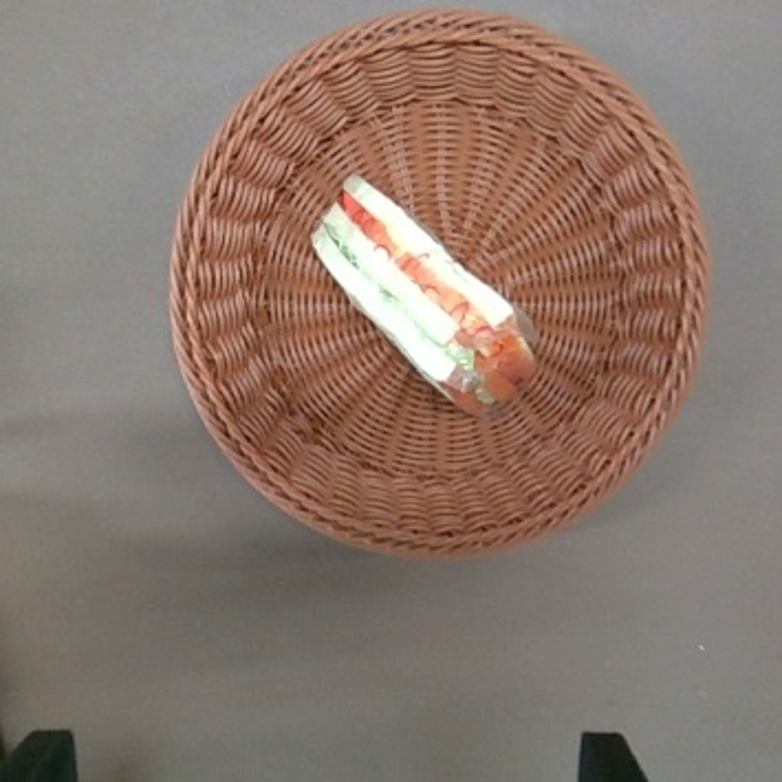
The sandwich or the basket, which one's closer?
Answer:
The sandwich is closer to the camera.
Looking at the basket, how wide is it? In inches, please. No need to be exact.
Answer:
Around 11 inches, I'd say.
Quick one: is the sandwich under 4 inches wide?
Answer:
yes
